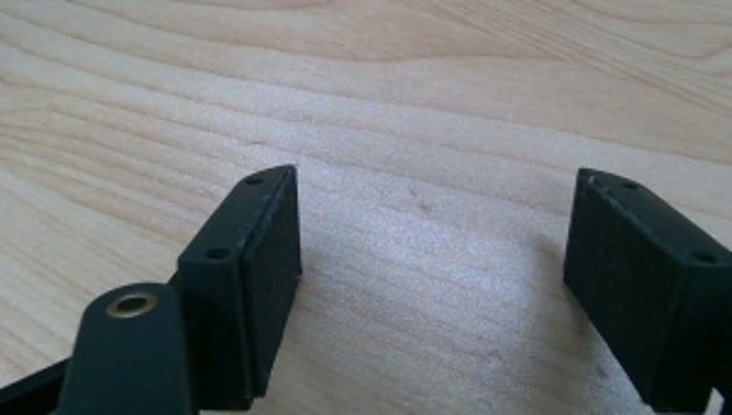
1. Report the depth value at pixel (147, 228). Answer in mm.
Pixel (147, 228) lies at roughly 115 mm from the camera.
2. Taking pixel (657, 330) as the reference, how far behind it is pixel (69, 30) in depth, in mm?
The camera's distance to pixel (69, 30) is greater than its distance to pixel (657, 330) by 73 mm.
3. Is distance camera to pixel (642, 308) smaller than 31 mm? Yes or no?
no
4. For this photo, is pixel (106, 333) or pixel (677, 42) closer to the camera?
Pixel (106, 333) and pixel (677, 42) differ in depth, and the closer of them is pixel (106, 333).
